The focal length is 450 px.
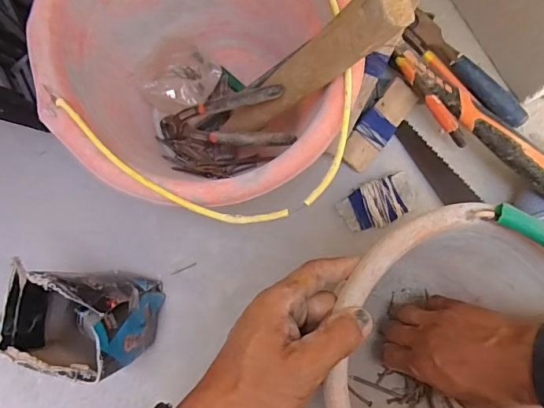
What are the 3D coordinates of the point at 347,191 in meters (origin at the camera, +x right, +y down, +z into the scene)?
(0.091, -0.015, 0.532)

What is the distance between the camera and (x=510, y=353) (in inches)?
14.16

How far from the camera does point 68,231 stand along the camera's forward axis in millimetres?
565

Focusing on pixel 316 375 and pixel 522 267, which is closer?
pixel 316 375

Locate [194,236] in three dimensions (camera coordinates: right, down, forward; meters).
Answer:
(-0.094, 0.040, 0.540)

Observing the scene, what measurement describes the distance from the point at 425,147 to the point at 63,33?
16.27 inches

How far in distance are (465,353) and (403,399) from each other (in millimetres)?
131

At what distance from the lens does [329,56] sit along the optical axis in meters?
0.333

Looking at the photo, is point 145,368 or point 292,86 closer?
point 292,86

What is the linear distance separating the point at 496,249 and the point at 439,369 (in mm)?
120

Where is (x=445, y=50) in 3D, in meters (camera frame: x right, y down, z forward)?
(0.207, -0.183, 0.531)

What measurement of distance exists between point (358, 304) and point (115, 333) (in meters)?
0.245

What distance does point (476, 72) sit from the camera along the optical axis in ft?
1.714

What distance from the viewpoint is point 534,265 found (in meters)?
0.390

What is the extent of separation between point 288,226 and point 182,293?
152mm

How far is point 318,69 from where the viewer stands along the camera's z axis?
0.347 metres

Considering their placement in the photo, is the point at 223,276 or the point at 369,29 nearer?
the point at 369,29

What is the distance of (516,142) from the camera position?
46.8 centimetres

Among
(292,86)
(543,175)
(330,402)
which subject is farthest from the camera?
(543,175)

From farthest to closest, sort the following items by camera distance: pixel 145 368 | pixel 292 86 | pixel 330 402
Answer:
pixel 145 368, pixel 292 86, pixel 330 402

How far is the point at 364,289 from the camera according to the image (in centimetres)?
32.8

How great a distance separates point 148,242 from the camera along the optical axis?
54.5 cm

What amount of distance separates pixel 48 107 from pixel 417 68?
0.389 meters
